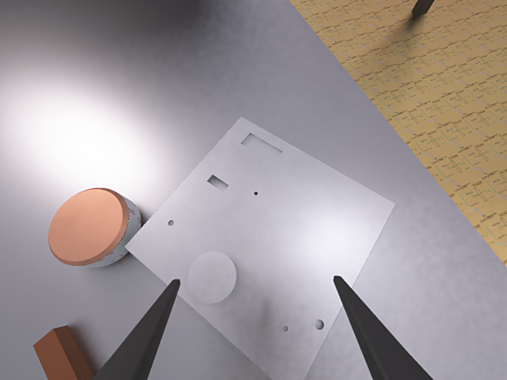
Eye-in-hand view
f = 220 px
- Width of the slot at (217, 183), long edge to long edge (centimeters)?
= 1
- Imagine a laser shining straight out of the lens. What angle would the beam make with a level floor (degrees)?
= 68
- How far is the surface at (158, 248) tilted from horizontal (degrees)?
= 0
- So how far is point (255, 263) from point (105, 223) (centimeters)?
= 16
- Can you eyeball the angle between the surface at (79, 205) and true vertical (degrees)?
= 90
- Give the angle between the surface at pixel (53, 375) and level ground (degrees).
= 0
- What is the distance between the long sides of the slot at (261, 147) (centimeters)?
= 2
